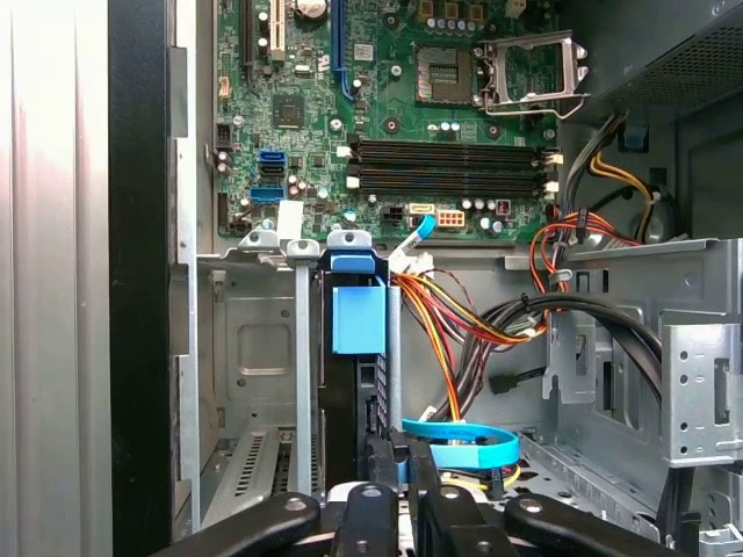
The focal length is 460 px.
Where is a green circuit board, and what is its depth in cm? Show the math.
Location: (285, 105)
Edges: (216, 120), (555, 120)
Apparent size = 555 − 216 = 339 px
Real size ≈ 24.3 cm
Distance = focal length × real size / apparent size = 460 × 24.3 / 339 = 33.0 cm
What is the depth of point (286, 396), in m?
0.33
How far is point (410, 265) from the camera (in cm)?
32.2
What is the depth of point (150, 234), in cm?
15.4
